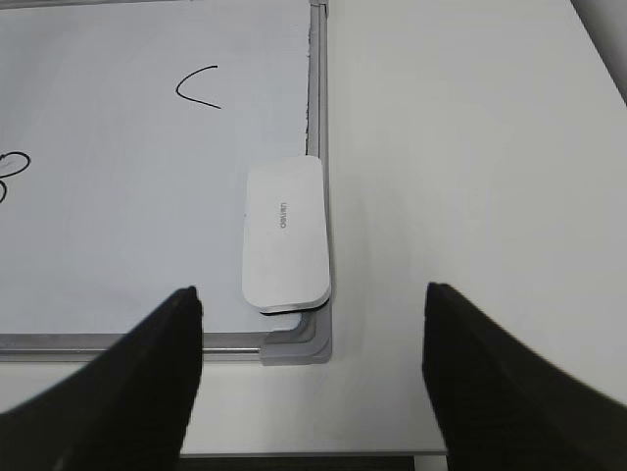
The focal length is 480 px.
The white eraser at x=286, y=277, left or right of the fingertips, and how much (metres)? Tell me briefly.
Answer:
0.013 m to the left, roughly.
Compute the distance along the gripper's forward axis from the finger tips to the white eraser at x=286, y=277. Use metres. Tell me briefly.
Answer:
0.174 m in the pointing direction.
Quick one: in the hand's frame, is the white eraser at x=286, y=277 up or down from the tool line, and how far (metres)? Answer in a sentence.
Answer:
Go 0.094 m down.
